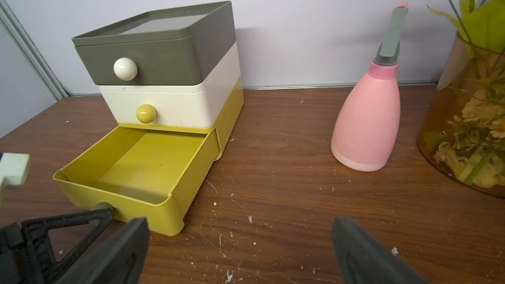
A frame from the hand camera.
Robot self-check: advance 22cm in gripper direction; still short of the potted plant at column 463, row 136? No
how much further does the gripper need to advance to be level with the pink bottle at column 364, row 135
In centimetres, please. Roughly 17.9cm
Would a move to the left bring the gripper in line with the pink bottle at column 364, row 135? No
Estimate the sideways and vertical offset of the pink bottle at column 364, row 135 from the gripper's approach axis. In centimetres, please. Right by 18.2cm / down by 6.0cm
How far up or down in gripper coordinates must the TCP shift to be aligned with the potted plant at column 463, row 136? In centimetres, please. Down by 5.0cm
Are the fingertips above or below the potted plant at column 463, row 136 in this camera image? Below
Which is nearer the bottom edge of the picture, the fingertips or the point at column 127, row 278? The point at column 127, row 278
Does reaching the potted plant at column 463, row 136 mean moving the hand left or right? Right
